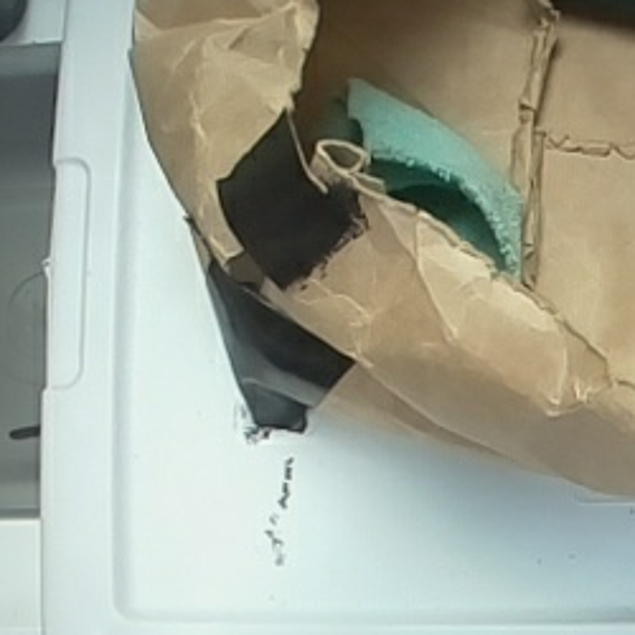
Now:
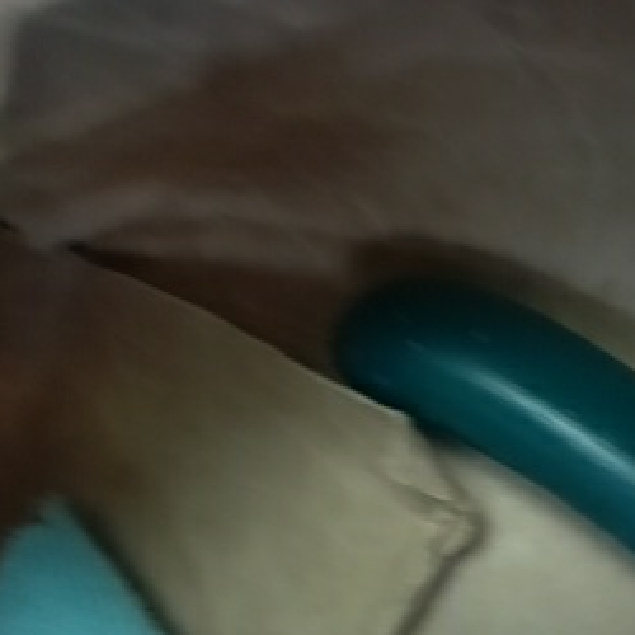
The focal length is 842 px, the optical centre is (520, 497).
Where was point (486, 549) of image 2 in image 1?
[563, 52]
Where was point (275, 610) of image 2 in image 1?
[473, 107]
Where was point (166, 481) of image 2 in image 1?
[390, 70]
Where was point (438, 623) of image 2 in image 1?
[553, 90]
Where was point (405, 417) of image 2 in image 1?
out of view
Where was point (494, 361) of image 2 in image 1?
out of view
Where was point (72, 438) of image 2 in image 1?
[326, 71]
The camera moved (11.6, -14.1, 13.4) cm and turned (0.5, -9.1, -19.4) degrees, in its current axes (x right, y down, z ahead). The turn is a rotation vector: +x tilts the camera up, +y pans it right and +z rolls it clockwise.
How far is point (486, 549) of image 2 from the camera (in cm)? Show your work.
In image 1: (563, 52)
Lens distortion: too large to triangulate
Estimated depth ≈ 14.5 cm
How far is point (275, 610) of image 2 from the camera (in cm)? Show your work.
In image 1: (473, 107)
Lens distortion: too large to triangulate
Estimated depth ≈ 14.7 cm
